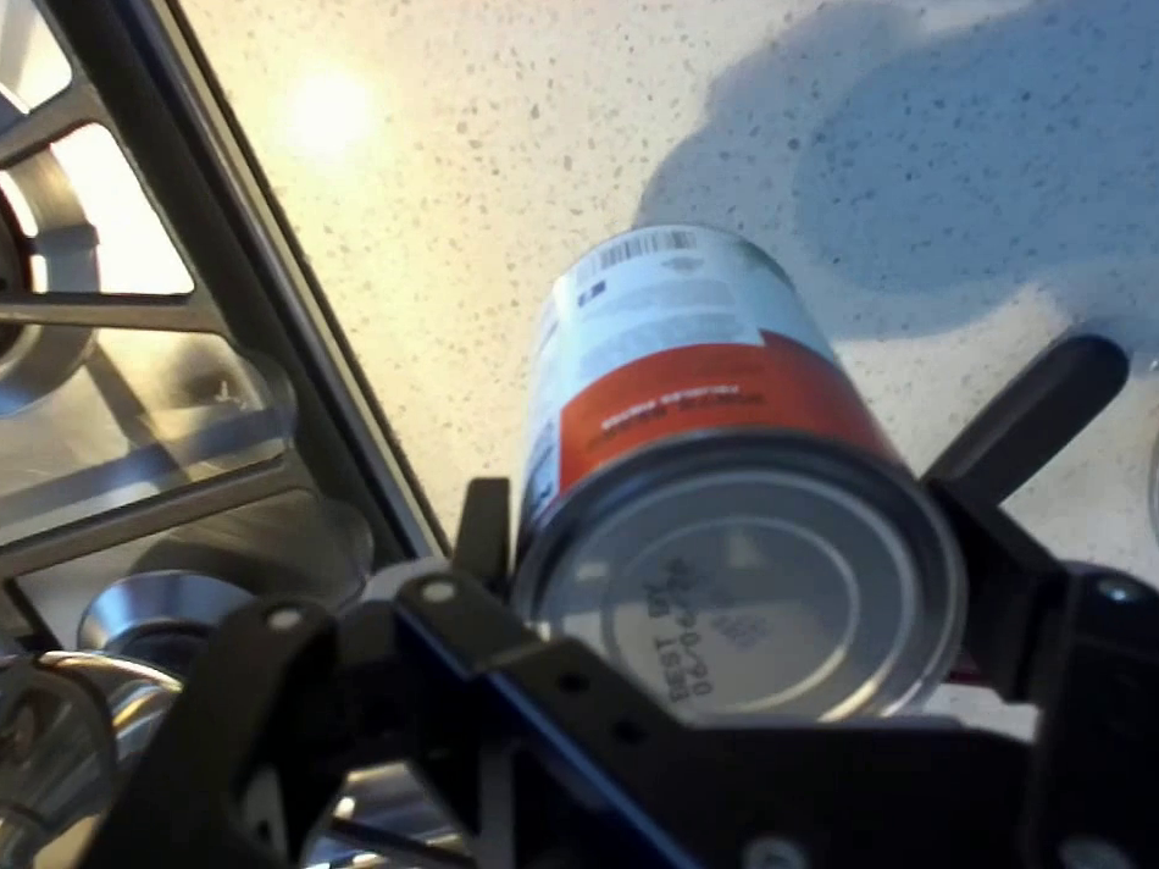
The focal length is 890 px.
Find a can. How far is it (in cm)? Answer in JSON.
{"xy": [738, 549], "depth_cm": 13.7}
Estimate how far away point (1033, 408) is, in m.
0.331
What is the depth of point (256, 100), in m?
0.298
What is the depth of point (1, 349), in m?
0.349
